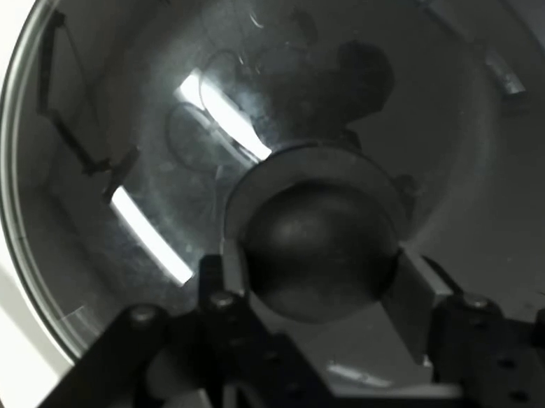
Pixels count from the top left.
What depth would a depth sensor at the camera report for the spot at (127,329)? Roughly 111 millimeters.
Check whether the distance from the camera to the spot at (441,310) is below 80 millimeters. Answer yes or no. No.
Estimate depth: the spot at (387,159). Somewhere near 295 millimeters.
in the picture how much farther away the spot at (215,281) is than the spot at (234,355) Something like 38 millimeters.
Could you estimate how far the spot at (349,194) is from the camera? Looks like 156 millimeters.
What is the depth value of the spot at (383,82)? Approximately 287 millimeters.
Kindly provide the distance between the spot at (234,355) and the spot at (349,194). Looks like 71 millimeters.
